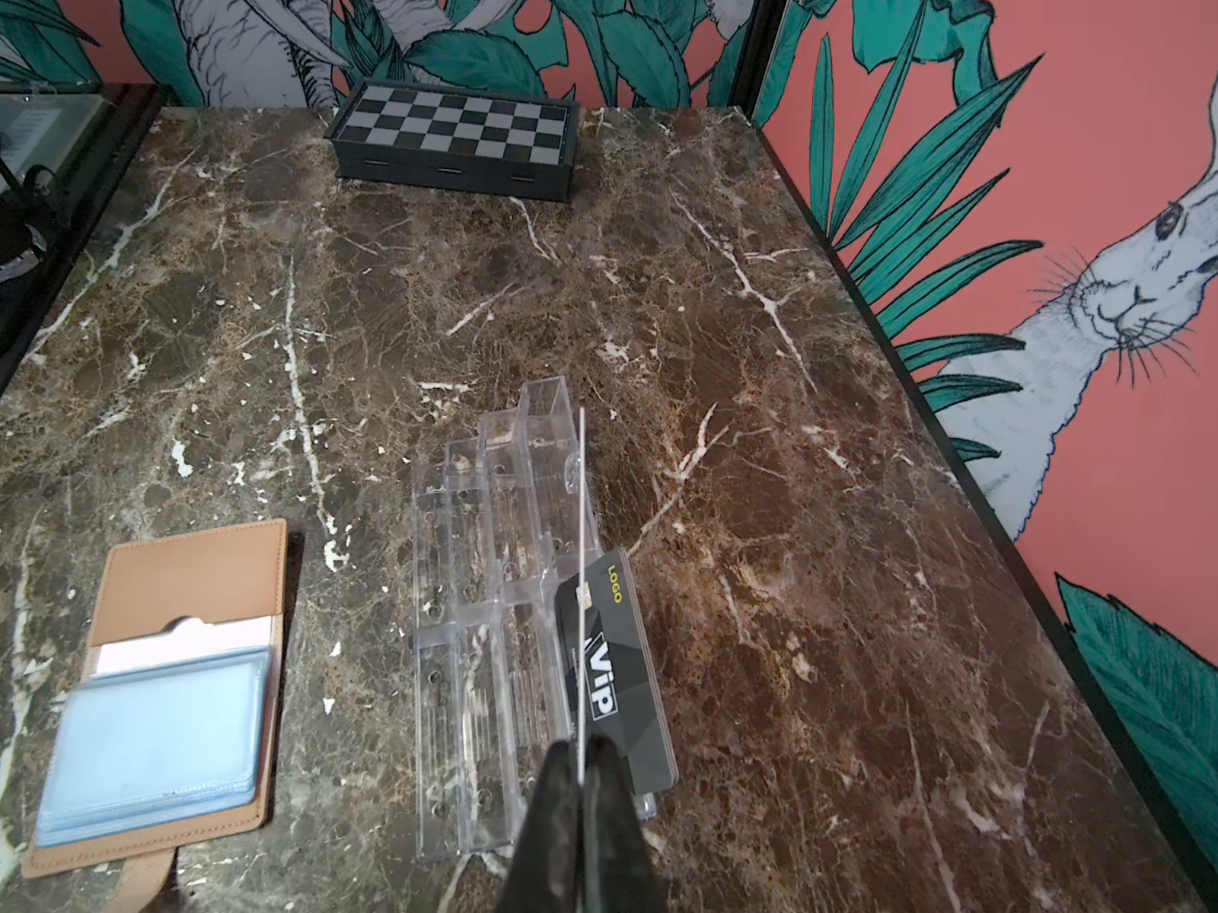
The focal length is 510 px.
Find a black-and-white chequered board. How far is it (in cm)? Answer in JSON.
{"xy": [441, 122], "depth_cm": 53.8}
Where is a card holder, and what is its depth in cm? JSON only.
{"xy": [157, 749], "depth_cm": 26.0}
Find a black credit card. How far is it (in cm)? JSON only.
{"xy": [623, 701], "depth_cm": 20.1}
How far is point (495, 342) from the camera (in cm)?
43.3
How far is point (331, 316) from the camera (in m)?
0.436
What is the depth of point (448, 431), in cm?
38.4
